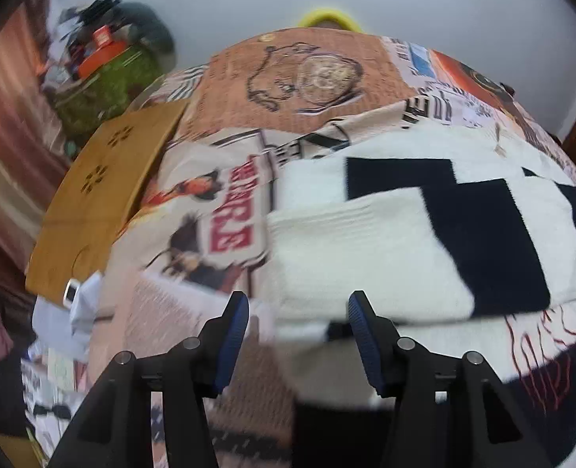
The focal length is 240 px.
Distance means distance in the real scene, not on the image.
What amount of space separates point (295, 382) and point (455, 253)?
13.7 centimetres

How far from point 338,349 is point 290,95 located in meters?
0.412

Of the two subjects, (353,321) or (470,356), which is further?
(353,321)

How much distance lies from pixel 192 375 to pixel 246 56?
22.02 inches

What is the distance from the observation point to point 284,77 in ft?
1.316

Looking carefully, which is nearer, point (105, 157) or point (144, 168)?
point (144, 168)

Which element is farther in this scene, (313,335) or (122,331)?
(122,331)

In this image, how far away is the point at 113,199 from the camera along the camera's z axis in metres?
0.344

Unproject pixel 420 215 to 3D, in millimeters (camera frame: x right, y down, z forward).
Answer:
(95, -14, 157)

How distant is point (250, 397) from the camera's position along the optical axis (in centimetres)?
13.7

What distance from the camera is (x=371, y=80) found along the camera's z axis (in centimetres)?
34.2

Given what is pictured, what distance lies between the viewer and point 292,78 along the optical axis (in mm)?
397

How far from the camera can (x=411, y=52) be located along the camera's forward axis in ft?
1.309

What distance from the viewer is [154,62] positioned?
3.283ft

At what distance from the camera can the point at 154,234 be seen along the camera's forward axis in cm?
21.5

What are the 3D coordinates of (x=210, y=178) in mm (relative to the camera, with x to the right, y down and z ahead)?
(-95, -68, 284)

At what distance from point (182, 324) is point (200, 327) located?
0.015 metres
